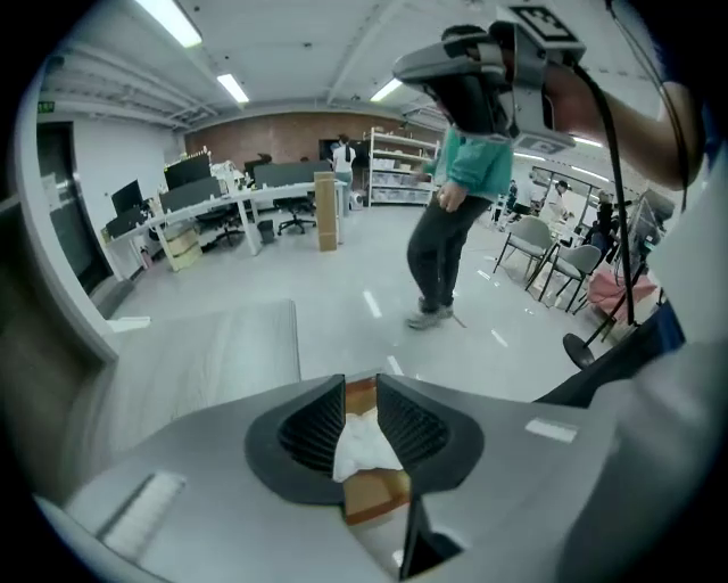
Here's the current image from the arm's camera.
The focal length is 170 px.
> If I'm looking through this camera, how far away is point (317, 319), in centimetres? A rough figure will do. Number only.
119
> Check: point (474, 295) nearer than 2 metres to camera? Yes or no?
yes
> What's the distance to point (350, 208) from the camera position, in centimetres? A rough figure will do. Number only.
384
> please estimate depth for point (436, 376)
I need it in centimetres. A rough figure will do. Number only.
88
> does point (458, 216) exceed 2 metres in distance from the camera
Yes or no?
no
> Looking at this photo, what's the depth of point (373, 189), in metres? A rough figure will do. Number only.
4.15
